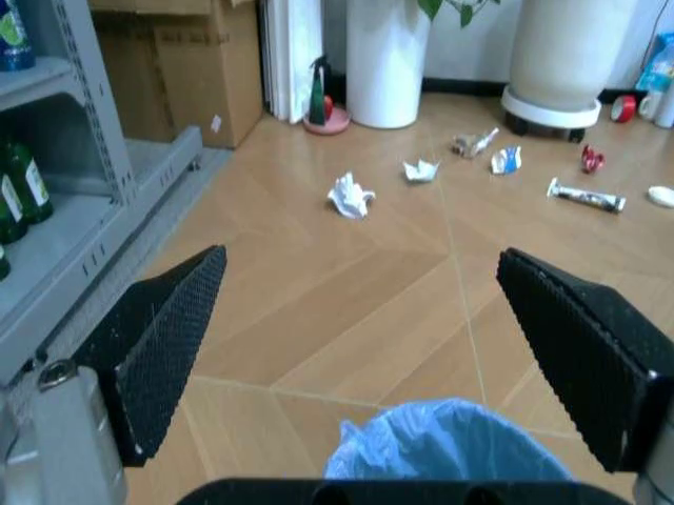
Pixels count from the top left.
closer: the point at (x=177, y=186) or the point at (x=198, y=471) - The point at (x=198, y=471)
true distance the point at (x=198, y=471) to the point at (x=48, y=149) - 74 centimetres
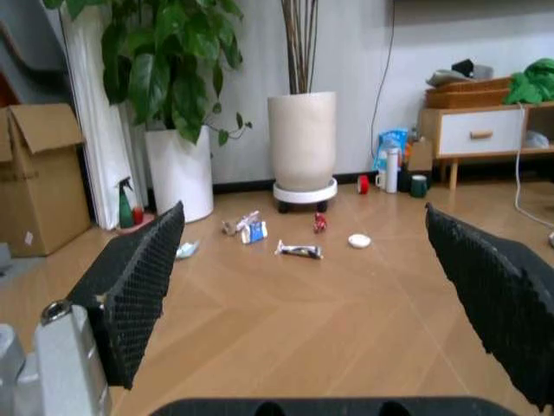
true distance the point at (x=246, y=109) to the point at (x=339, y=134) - 68 centimetres
